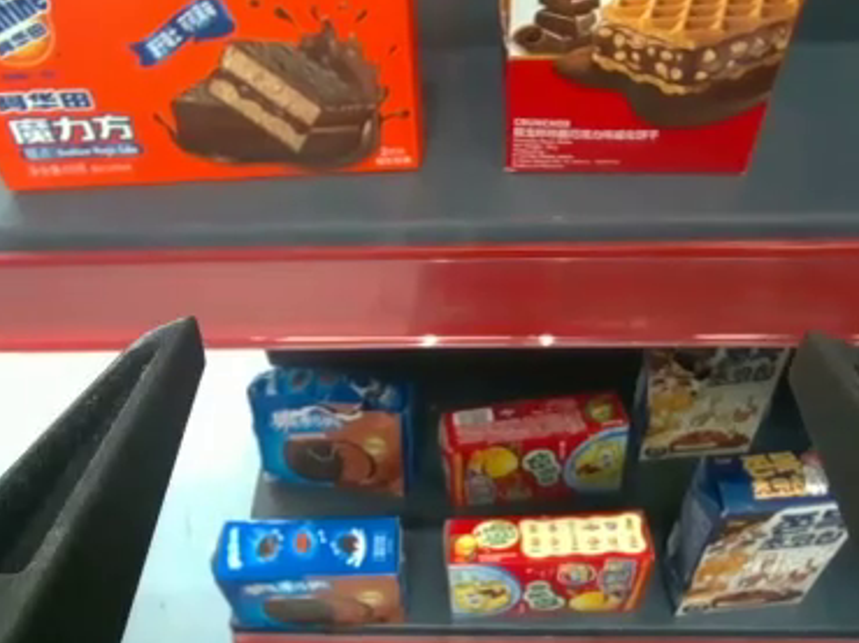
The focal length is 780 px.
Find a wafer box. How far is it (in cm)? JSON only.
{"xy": [646, 47], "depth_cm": 26.1}
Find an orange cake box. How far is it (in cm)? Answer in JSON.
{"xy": [135, 73], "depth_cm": 27.4}
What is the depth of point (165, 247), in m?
0.29
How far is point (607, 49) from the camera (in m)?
0.26
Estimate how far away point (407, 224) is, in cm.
28.7
